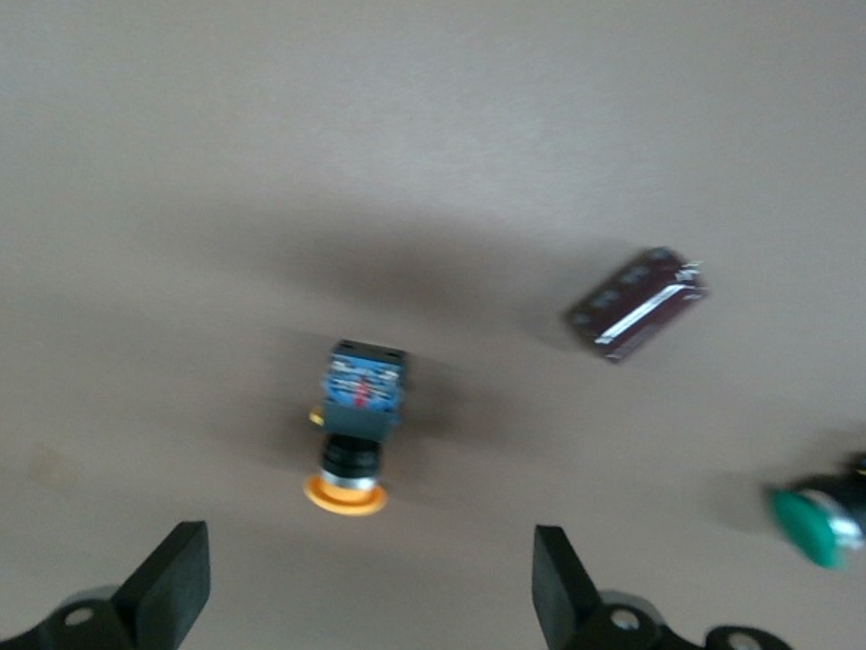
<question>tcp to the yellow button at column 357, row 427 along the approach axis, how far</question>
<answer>3.7 in.</answer>
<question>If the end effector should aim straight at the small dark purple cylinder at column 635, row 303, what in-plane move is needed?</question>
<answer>4.3 in right, then 2.6 in up.</answer>
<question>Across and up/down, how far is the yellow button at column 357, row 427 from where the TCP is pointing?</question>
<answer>0.5 in left, then 0.3 in up.</answer>
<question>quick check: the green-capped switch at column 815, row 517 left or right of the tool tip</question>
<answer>Right.</answer>
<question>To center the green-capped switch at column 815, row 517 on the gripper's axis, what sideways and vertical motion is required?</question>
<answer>8.0 in right, then 1.5 in down.</answer>
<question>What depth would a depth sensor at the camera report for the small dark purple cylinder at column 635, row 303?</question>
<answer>9.5 in.</answer>
